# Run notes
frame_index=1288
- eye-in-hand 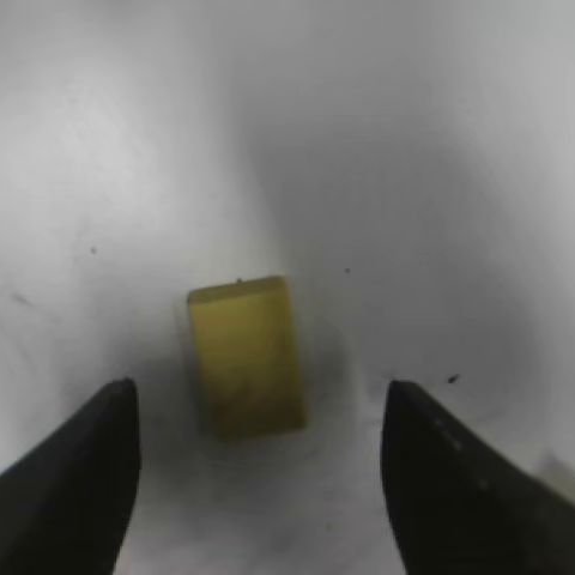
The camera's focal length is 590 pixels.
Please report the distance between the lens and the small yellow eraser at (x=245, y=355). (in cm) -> 13.3 cm.
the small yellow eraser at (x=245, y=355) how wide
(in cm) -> 2.4 cm.
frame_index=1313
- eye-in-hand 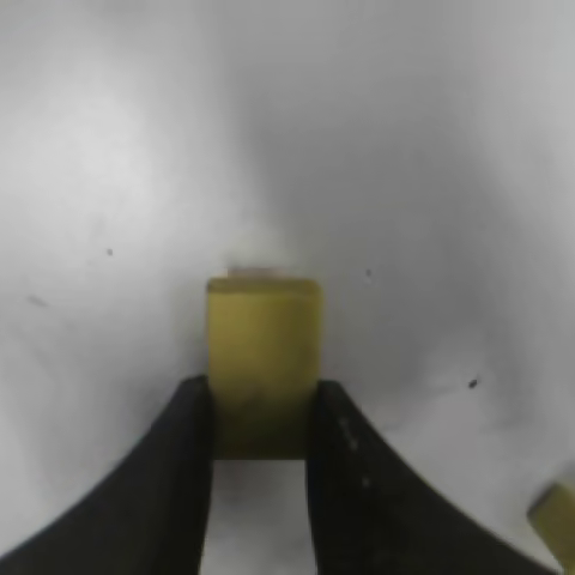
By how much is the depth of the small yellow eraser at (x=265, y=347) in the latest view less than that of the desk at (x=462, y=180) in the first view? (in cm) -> 2.2 cm.
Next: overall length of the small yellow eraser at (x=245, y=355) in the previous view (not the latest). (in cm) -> 3.7 cm.
